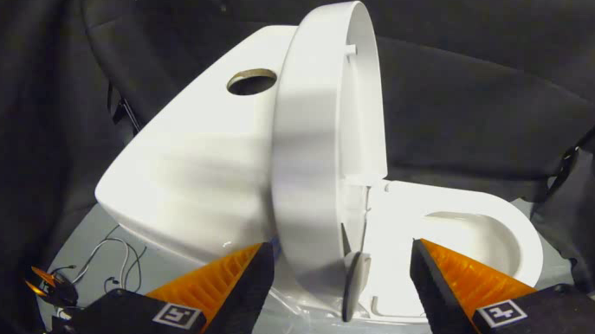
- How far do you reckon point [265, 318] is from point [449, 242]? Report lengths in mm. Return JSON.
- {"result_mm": 515}
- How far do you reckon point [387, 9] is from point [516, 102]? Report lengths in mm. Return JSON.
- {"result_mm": 501}
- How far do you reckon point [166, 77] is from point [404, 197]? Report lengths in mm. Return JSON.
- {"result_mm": 746}
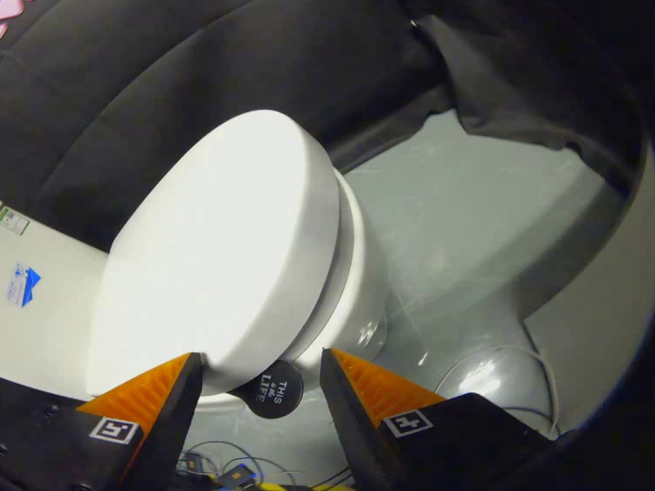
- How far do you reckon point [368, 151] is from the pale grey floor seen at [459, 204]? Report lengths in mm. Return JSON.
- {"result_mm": 342}
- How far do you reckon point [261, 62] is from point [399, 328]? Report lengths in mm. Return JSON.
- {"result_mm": 725}
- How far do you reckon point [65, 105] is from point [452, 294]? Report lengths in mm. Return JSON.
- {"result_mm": 974}
